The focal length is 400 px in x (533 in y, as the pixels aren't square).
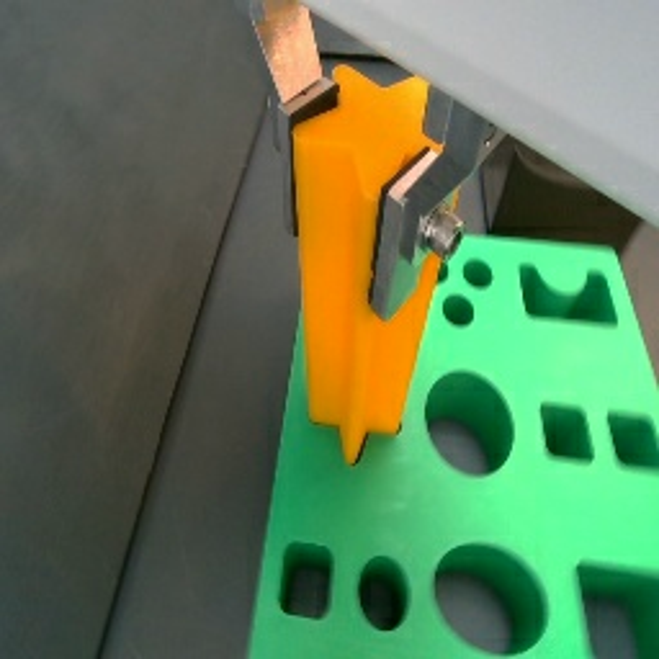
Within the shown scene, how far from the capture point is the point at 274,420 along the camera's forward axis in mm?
305

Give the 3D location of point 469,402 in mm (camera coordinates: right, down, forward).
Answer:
(102, 36, 277)

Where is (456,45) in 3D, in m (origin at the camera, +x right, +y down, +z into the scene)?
(0.025, -0.040, 0.073)

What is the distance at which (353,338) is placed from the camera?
165 millimetres

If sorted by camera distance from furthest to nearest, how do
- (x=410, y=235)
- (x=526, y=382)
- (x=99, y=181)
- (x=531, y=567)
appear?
(x=99, y=181)
(x=526, y=382)
(x=531, y=567)
(x=410, y=235)

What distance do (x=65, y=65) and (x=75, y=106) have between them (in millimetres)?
24

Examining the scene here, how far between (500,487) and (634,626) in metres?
0.096

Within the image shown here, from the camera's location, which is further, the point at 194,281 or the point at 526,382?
the point at 194,281

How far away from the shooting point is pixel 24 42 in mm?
279

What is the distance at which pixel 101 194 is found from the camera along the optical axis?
0.998ft

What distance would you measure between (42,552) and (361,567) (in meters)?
0.180

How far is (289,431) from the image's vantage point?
0.808 ft

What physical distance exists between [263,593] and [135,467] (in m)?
0.126

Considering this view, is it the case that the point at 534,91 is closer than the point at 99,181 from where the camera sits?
Yes

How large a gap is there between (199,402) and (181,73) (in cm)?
25.8

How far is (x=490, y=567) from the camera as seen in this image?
230 millimetres

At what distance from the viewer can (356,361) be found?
17.1cm

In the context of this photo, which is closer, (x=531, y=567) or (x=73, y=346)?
(x=531, y=567)

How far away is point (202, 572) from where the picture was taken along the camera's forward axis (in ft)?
0.851

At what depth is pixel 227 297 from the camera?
1.179ft

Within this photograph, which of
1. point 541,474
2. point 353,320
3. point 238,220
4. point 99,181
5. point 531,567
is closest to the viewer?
point 353,320

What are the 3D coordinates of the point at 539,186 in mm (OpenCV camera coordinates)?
(179, -90, 330)

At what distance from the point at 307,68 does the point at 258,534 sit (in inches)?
8.64
